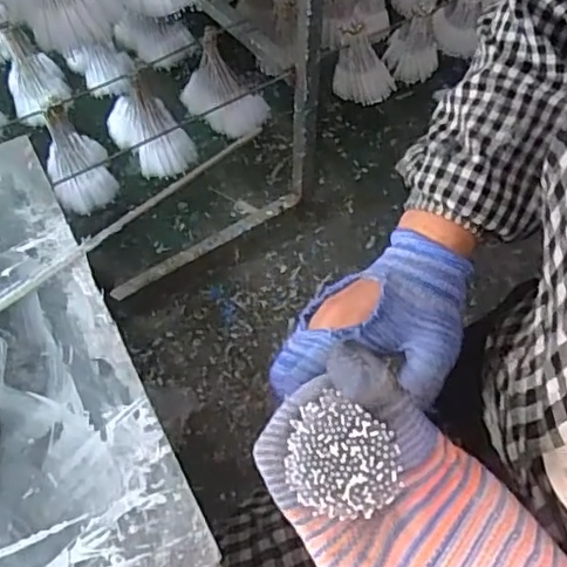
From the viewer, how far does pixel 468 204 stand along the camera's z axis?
0.41m

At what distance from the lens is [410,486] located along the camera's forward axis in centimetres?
26.5

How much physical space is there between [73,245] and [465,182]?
25.7 cm

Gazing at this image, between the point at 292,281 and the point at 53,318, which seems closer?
the point at 53,318

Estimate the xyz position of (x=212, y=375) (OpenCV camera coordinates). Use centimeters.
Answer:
(-12.3, 15.5, 114.5)

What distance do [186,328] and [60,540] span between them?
84.8 centimetres

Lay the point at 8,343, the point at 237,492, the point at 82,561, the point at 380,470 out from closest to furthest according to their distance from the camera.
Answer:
the point at 380,470, the point at 82,561, the point at 8,343, the point at 237,492

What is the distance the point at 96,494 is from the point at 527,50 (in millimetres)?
358

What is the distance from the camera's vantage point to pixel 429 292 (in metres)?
0.40

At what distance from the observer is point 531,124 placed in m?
0.41

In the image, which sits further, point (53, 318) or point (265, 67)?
point (265, 67)

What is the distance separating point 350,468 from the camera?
24.5cm

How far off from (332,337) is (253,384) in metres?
0.76

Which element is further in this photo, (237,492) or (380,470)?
(237,492)

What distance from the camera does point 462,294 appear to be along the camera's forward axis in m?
0.41

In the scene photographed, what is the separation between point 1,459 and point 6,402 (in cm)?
3.3

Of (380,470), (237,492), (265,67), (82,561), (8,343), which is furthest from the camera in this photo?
(265,67)

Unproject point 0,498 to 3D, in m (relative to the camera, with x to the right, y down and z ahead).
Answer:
(-0.148, 0.112, 0.351)

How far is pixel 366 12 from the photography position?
1237 millimetres

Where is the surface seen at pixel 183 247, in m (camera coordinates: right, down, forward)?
(-0.192, -0.070, 1.248)

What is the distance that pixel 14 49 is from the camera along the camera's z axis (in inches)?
45.08

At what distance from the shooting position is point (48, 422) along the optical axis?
372 millimetres

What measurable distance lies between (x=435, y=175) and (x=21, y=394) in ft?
0.93
